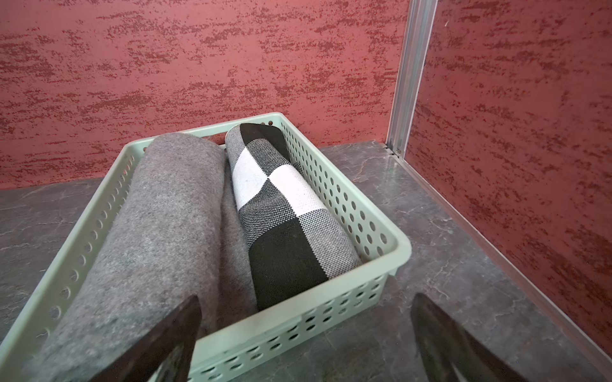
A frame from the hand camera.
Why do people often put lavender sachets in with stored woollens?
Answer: The scent helps keep moths away and leaves the wool smelling fresh.
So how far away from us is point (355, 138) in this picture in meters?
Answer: The distance from the camera to point (355, 138) is 0.496 metres.
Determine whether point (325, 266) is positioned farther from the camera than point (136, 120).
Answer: no
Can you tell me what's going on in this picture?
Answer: A pale green plastic basket holding a grey rolled fabric and a black and white checked one sits on a dark grey surface in front of reddish walls.
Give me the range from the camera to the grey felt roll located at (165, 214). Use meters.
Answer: The grey felt roll located at (165, 214) is at a depth of 0.202 metres.
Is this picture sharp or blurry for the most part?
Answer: Mostly sharp
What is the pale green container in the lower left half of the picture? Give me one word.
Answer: Basket
